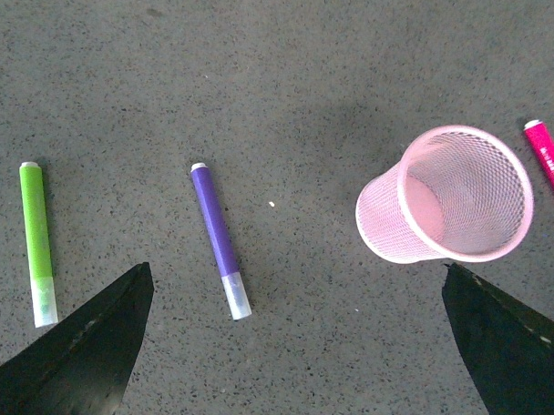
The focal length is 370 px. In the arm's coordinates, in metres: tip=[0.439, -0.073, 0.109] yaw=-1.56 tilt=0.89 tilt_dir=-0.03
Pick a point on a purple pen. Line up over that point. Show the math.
Purple pen: at (237, 297)
Going straight down, the gripper lands at: (253, 318)
Error right in the picture ≈ -0.014 m
Error up in the picture ≈ 0.015 m
Picture right, in the arm's axes = (cos(yaw), sin(yaw)) = (cos(-1.56), sin(-1.56)) = (0.011, -1.000)
Picture up, in the arm's axes = (-sin(yaw), cos(yaw)) = (1.000, 0.011)
Move = error right × picture right + error up × picture up = -0.014 × (0.011, -1.000) + 0.015 × (1.000, 0.011) = (0.015, 0.014) m
Goal = tip + move = (0.439, -0.073) + (0.015, 0.014) = (0.454, -0.059) m
Distance to move = √(0.015² + 0.014²) = 0.021 m
Already lined up (within 0.02 m)? 0.021 ≥ 0.02, so no
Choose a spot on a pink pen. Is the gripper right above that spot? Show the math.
Pink pen: at (537, 132)
Going straight down, the gripper lands at: (253, 318)
Error right in the picture ≈ 0.273 m
Error up in the picture ≈ 0.180 m
Picture right, in the arm's axes = (cos(yaw), sin(yaw)) = (cos(-1.56), sin(-1.56)) = (0.011, -1.000)
Picture up, in the arm's axes = (-sin(yaw), cos(yaw)) = (1.000, 0.011)
Move = error right × picture right + error up × picture up = 0.273 × (0.011, -1.000) + 0.180 × (1.000, 0.011) = (0.183, -0.271) m
Goal = tip + move = (0.439, -0.073) + (0.183, -0.271) = (0.622, -0.344) m
Distance to move = √(0.183² + (-0.271)²) = 0.327 m
Lined up (within 0.02 m)? 0.327 ≥ 0.02, so no
